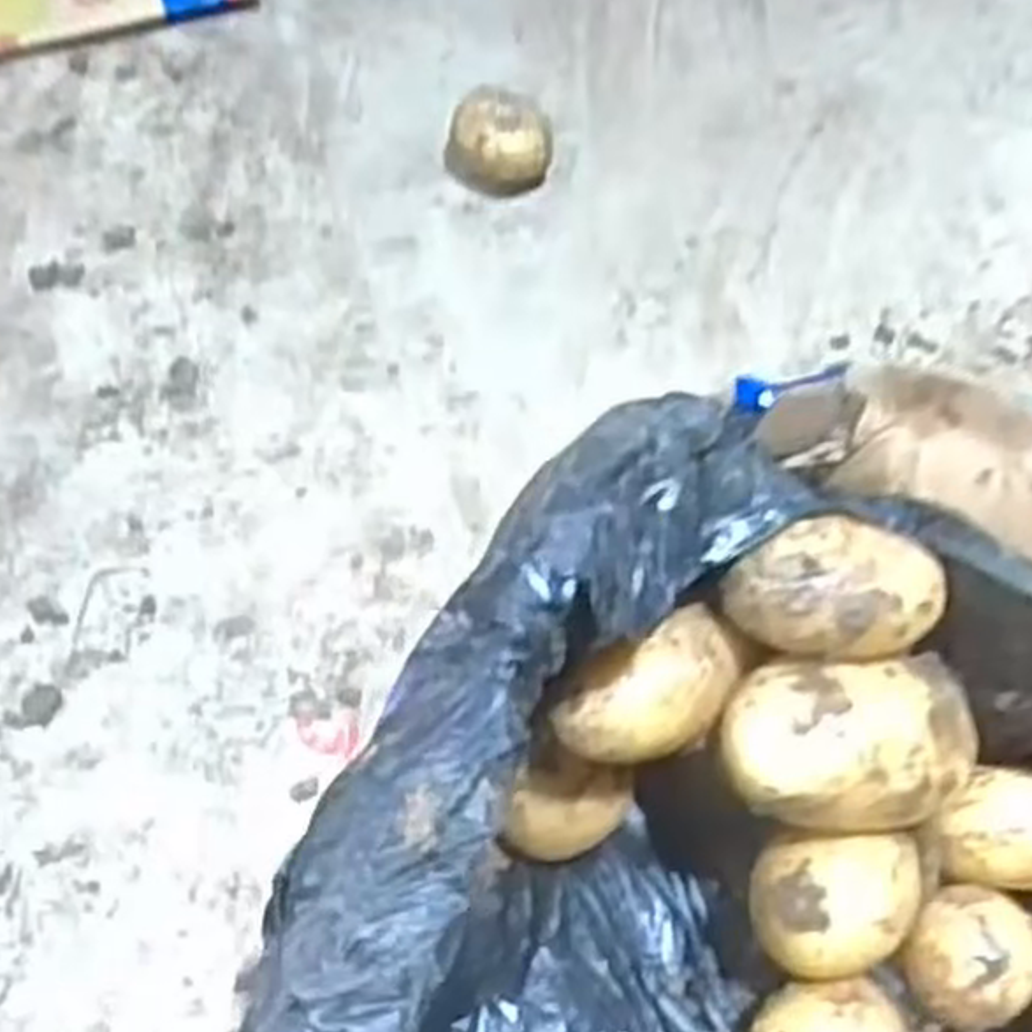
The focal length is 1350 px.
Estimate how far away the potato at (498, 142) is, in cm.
85.5
